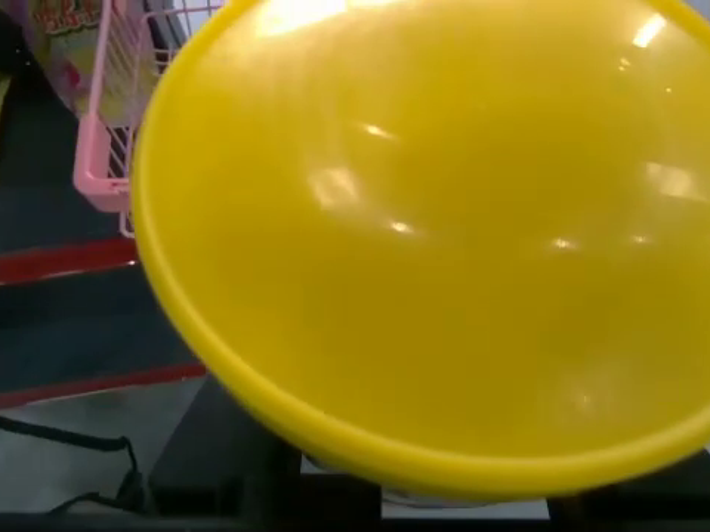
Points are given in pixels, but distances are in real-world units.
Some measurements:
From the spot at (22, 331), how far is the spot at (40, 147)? 47.7 cm
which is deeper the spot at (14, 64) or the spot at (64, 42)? the spot at (14, 64)
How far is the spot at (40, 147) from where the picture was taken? 64.3 cm
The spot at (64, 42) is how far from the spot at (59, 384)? 63.2 cm
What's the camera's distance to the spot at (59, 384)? 91.9 cm
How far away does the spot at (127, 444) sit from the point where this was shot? 96.8 cm
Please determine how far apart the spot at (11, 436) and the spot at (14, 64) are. 70.5 cm
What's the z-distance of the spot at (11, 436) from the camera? 96.4 cm
